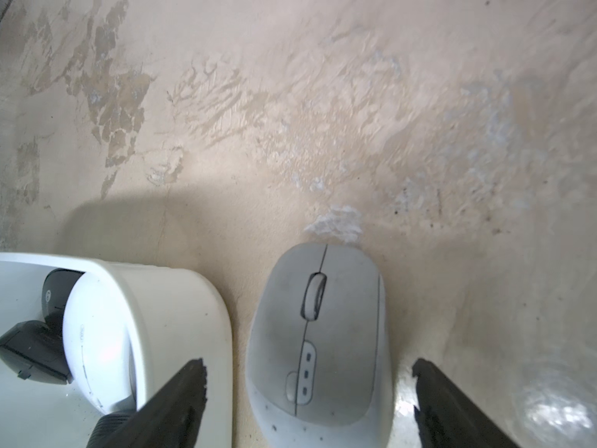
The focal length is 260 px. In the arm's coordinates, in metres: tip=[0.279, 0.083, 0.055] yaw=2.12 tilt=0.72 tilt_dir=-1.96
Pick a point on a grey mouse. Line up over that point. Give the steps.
Grey mouse: at (319, 342)
Where the gripper would land: (320, 369)
Offset right in the picture ≈ -0.001 m
Offset up in the picture ≈ 0.009 m
Picture right, in the arm's axes = (cos(yaw), sin(yaw)) = (cos(2.12), sin(2.12)) = (-0.522, 0.853)
Picture up, in the arm's axes = (-sin(yaw), cos(yaw)) = (-0.853, -0.522)
Move = offset right · picture right + offset up · picture up = -0.001 · (-0.522, 0.853) + 0.009 · (-0.853, -0.522) = (-0.007, -0.006) m
Goal = tip + move = (0.279, 0.083) + (-0.007, -0.006) = (0.272, 0.077) m
Length of the move = √((-0.007)² + (-0.006)²) = 0.009 m
Lined up before moving (within 0.02 m)? 0.009 < 0.02, so yes
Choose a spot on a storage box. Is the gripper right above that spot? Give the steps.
Storage box: at (183, 289)
Where the gripper would land: (320, 369)
Offset right in the picture ≈ -0.085 m
Offset up in the picture ≈ 0.024 m
Picture right, in the arm's axes = (cos(yaw), sin(yaw)) = (cos(2.12), sin(2.12)) = (-0.522, 0.853)
Picture up, in the arm's axes = (-sin(yaw), cos(yaw)) = (-0.853, -0.522)
Move = offset right · picture right + offset up · picture up = -0.085 · (-0.522, 0.853) + 0.024 · (-0.853, -0.522) = (0.024, -0.085) m
Goal = tip + move = (0.279, 0.083) + (0.024, -0.085) = (0.303, -0.002) m
Length of the move = √(0.024² + (-0.085)²) = 0.088 m
Lined up (within 0.02 m)? 0.088 ≥ 0.02, so no
